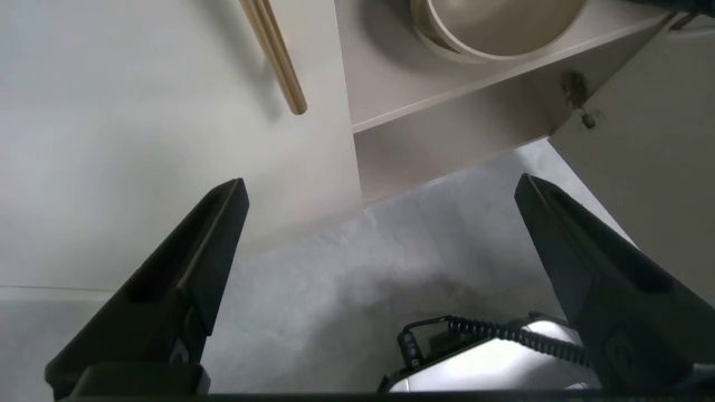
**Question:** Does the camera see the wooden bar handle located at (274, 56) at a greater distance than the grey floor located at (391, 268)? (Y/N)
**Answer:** N

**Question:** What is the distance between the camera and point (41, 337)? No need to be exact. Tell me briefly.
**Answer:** 19 in.

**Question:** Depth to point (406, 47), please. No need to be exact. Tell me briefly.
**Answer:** Its depth is about 17 in.

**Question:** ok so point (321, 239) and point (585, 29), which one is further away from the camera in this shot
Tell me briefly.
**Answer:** Point (321, 239) is the more distant one.

